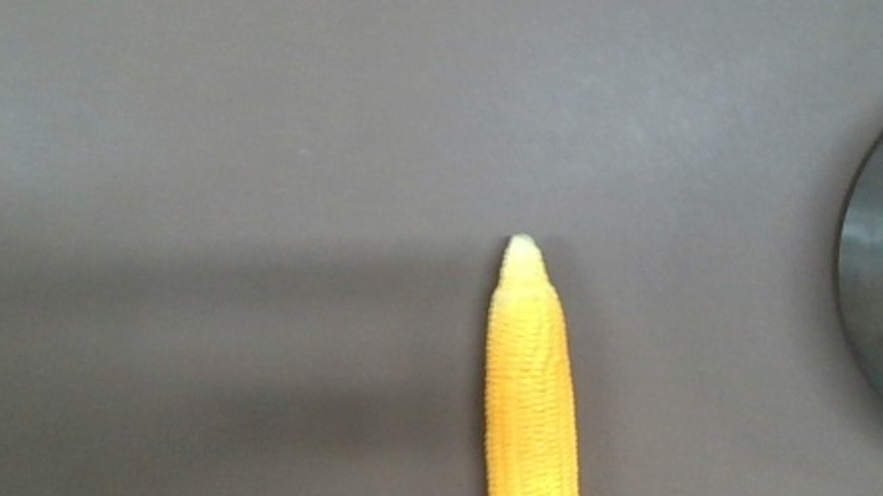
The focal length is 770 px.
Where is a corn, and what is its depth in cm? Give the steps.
Position in the image: (530, 401)
Edges: (487, 419), (574, 415)
Apparent size = √((574 - 487)² + (419 - 415)²) = 87 px
Physical size ≈ 4.8 cm
Depth = focal length × physical size / apparent size = 770 × 4.8 / 87 = 42.5 cm
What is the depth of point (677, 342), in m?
0.44
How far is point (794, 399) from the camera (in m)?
0.44
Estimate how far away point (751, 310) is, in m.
0.44
